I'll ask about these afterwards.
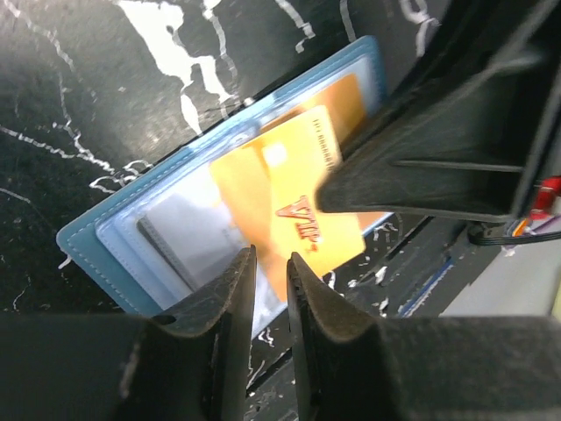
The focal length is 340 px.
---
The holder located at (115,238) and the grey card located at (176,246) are 2.3 cm apart.
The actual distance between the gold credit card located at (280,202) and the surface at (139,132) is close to 6.4 cm.
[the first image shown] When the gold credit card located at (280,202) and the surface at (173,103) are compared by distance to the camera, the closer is the surface at (173,103).
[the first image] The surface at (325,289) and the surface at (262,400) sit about 15.9 cm from each other.
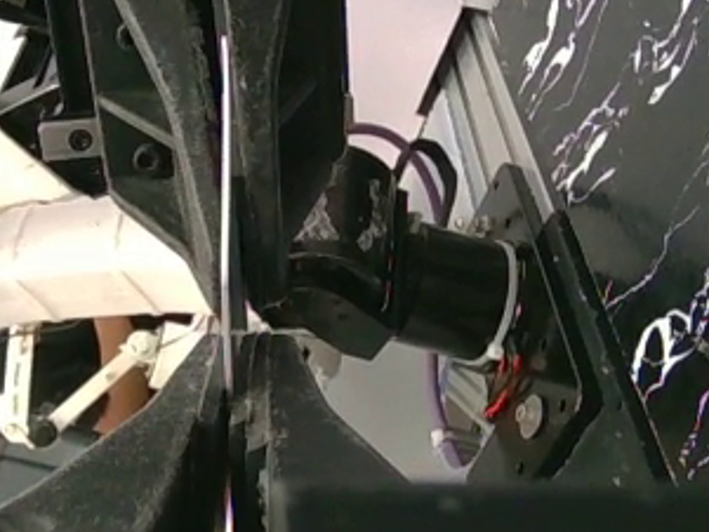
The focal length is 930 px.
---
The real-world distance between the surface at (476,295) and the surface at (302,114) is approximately 24.3 cm.
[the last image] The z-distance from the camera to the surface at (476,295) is 44.5 cm.
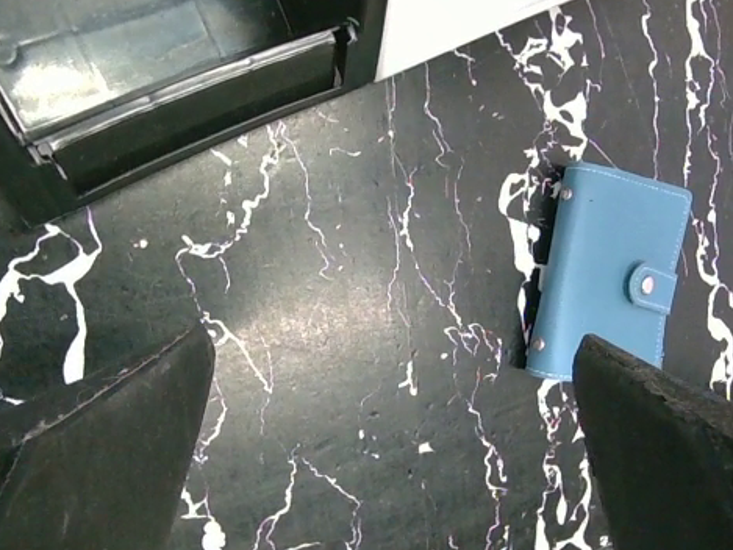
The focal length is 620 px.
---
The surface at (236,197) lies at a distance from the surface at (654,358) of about 22.5 cm.
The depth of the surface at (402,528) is 27.8 cm.
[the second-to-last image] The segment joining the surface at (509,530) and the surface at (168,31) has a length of 15.6 cm.
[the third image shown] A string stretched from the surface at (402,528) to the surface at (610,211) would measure 17.6 cm.
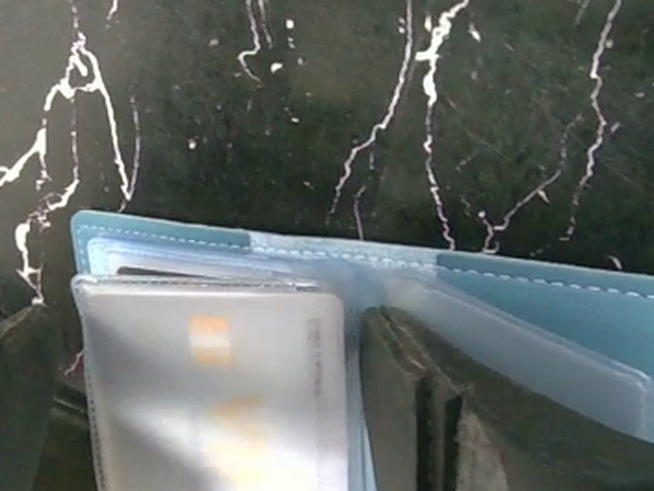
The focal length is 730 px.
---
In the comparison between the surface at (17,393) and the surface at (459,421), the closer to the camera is the surface at (459,421).
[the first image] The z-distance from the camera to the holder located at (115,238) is 12.4 cm.
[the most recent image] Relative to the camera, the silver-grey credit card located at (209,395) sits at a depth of 14.3 cm.
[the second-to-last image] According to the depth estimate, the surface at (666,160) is 32.4 cm from the camera.
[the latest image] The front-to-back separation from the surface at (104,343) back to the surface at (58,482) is 2.7 cm.
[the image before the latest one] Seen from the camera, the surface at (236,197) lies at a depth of 22.8 cm.
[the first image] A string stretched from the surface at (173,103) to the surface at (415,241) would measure 21.2 cm.
